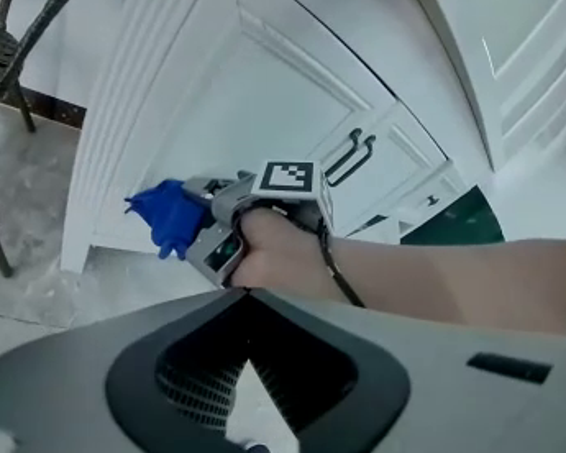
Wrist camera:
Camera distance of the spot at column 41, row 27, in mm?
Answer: ~157 mm.
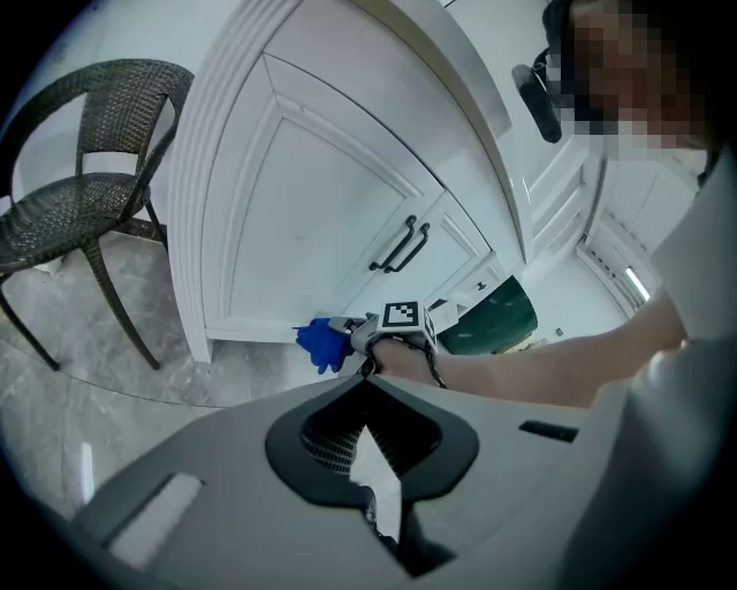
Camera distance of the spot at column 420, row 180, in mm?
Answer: ~222 mm.
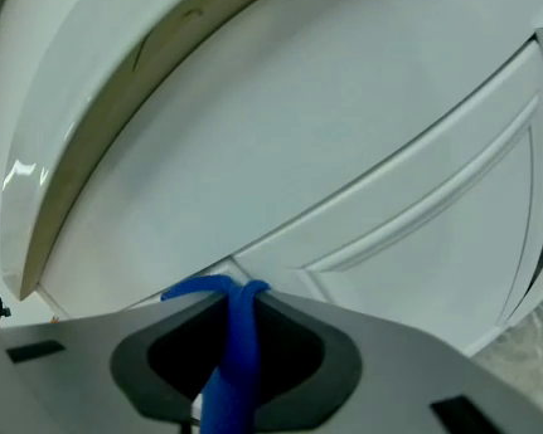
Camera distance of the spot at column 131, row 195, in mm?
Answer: ~86 mm.
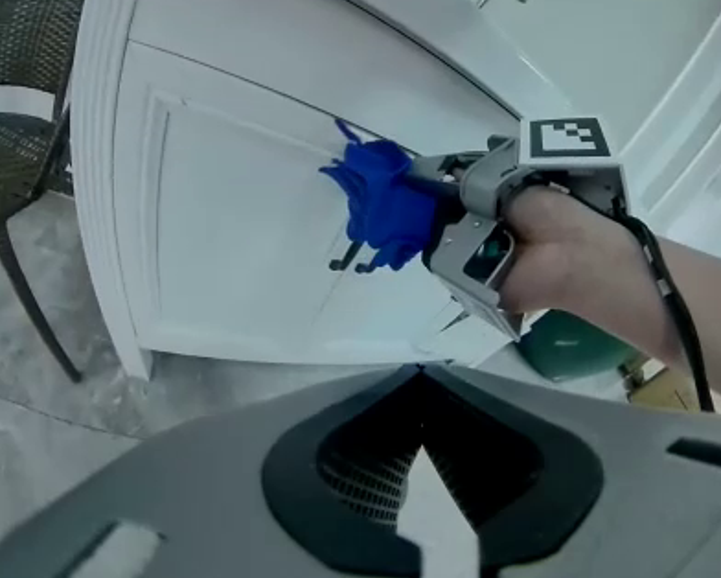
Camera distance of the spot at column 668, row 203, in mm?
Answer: ~1394 mm.
